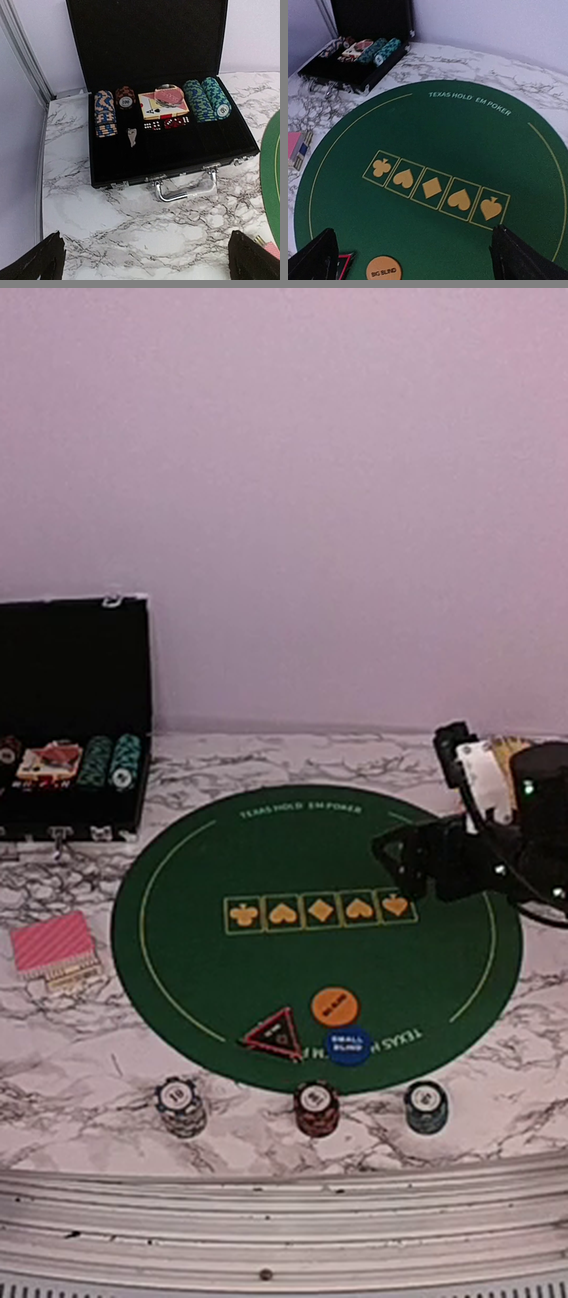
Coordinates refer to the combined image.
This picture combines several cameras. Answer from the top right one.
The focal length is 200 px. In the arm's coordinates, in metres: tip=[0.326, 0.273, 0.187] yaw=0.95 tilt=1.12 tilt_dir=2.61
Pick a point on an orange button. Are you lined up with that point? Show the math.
Orange button: at (383, 272)
Where the gripper would land if it went straight down: (438, 258)
Error right in the image ≈ -0.075 m
Error up in the image ≈ -0.018 m
Image right, in the arm's axes = (cos(yaw), sin(yaw)) = (cos(0.95), sin(0.95)) = (0.582, 0.813)
Image up, in the arm's axes = (-sin(yaw), cos(yaw)) = (-0.813, 0.582)
Move = error right × image right + error up × image up = -0.075 × (0.582, 0.813) + (-0.018) × (-0.813, 0.582) = (-0.029, -0.071) m
Goal = tip + move = (0.326, 0.273) + (-0.029, -0.071) = (0.297, 0.202) m
Distance to move = √((-0.029)² + (-0.071)²) = 0.077 m
Lined up (within 0.02 m)? 0.077 ≥ 0.02, so no
